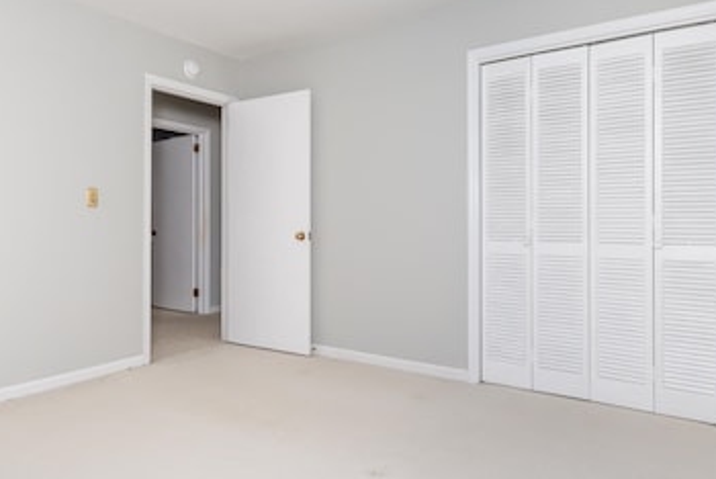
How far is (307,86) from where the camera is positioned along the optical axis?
167 inches

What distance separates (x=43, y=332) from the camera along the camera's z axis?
3.19 m

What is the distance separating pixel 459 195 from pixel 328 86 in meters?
1.37

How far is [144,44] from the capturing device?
372 centimetres

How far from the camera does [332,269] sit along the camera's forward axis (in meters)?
4.15

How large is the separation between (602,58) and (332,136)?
1862 mm

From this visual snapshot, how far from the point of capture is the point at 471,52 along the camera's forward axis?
138 inches

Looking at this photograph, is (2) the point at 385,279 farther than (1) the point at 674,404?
Yes

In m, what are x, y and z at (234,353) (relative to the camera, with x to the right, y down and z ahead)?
(-1.00, 0.88, 4.22)

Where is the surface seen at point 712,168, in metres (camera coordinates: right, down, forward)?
(1.76, -0.37, 2.90)

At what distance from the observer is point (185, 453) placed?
2.38 metres

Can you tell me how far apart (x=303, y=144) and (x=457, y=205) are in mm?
1308

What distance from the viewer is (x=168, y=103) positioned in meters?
5.23

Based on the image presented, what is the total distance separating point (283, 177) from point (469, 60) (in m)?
1.64

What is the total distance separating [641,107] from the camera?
10.0ft

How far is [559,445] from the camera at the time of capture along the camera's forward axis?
8.66 feet

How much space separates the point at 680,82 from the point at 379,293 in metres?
2.18

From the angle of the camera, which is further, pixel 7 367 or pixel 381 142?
pixel 381 142

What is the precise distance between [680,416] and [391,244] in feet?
6.16

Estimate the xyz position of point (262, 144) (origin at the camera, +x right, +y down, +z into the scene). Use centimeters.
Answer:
(-80, -79, 433)

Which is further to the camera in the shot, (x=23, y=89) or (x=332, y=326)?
(x=332, y=326)
